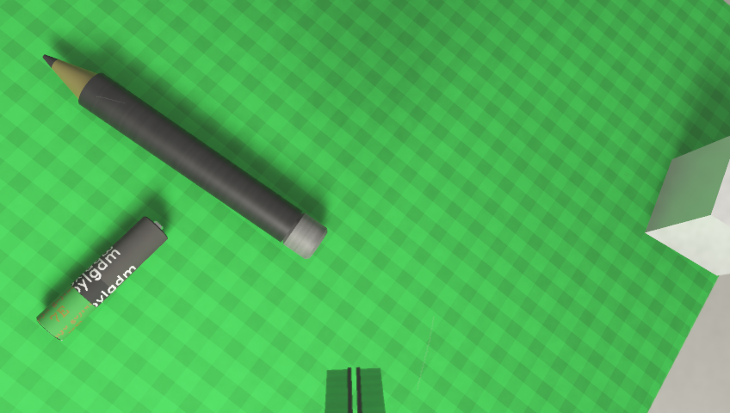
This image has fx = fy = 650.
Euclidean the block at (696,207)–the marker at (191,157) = 17.9 cm
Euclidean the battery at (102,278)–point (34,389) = 3.9 cm
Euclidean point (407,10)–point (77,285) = 15.6 cm
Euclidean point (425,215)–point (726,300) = 116.3 cm
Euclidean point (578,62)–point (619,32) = 2.6 cm
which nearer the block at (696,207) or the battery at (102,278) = The battery
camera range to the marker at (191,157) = 21.1 cm
